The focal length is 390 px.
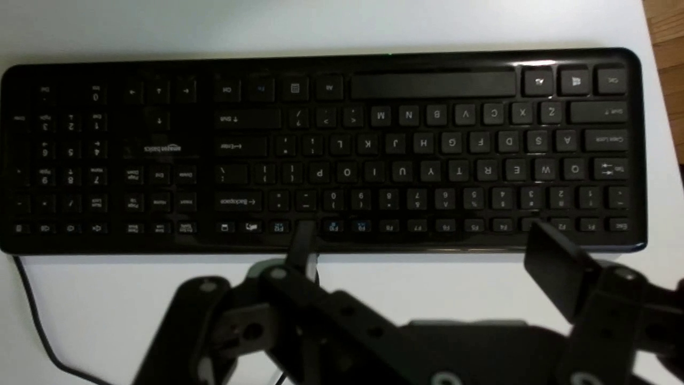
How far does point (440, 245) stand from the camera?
0.265 metres

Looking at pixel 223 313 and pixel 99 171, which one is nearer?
pixel 223 313

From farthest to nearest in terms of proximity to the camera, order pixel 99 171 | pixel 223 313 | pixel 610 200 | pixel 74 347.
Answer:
1. pixel 74 347
2. pixel 99 171
3. pixel 610 200
4. pixel 223 313

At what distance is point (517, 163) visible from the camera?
0.856 feet

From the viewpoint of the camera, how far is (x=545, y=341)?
0.091 meters

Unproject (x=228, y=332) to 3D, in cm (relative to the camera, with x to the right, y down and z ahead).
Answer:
(-3.2, 3.8, 10.8)

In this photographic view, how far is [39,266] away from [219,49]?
0.710ft

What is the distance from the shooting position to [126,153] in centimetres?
27.8

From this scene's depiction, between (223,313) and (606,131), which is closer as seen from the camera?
(223,313)

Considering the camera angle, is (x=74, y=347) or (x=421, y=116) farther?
(x=74, y=347)

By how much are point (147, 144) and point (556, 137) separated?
280 millimetres

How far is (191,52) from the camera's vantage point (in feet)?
0.947

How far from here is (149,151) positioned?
277mm

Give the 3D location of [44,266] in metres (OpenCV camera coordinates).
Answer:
(-0.232, 0.056, 0.303)

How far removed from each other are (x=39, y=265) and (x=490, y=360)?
34.5 cm

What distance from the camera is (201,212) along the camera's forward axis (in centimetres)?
27.5

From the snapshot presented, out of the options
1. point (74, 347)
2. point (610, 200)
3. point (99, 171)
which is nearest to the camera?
point (610, 200)

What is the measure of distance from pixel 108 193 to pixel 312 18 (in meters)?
0.192

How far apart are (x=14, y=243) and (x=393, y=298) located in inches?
10.88

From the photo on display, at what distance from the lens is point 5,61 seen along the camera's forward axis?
297mm

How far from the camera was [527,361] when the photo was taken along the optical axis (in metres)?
0.084

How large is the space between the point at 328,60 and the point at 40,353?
12.50 inches

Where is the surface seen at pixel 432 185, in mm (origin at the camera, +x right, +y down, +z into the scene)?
(60, -6, 268)
